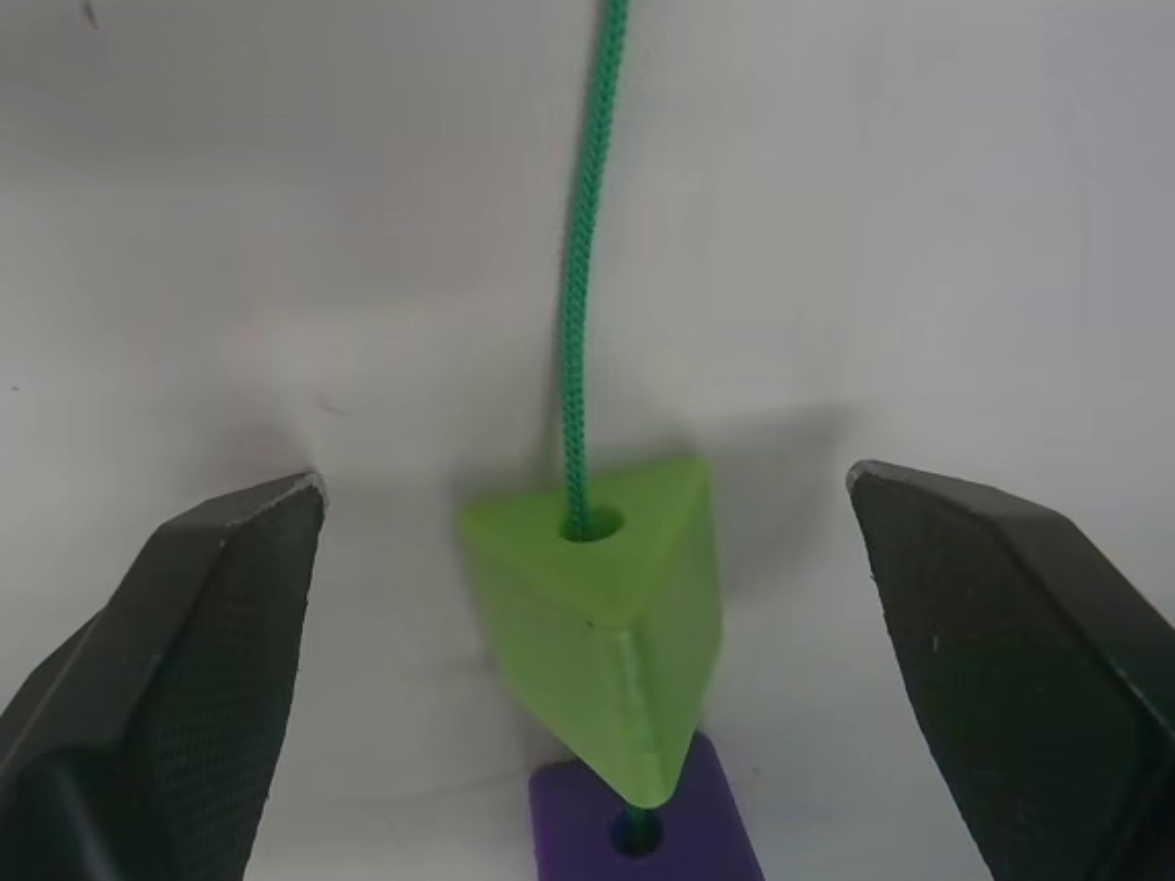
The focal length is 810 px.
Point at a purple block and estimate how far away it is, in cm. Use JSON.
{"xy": [702, 875], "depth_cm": 10.5}
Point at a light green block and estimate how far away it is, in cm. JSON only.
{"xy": [606, 628], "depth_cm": 7.9}
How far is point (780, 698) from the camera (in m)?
0.119
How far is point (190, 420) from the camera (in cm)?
9.7
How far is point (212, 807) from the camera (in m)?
0.067
